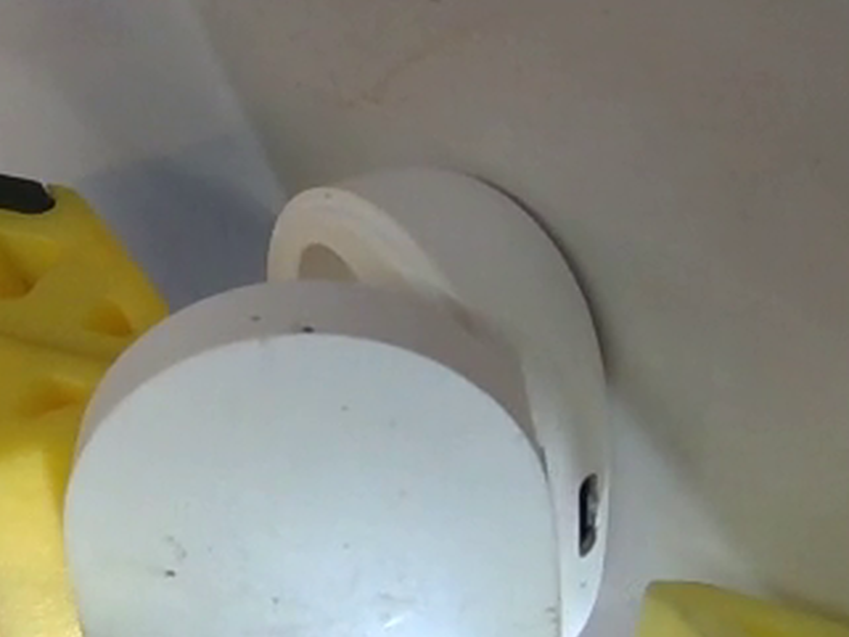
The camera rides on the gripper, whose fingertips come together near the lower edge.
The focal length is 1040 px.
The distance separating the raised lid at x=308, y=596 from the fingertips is 0.013 m.
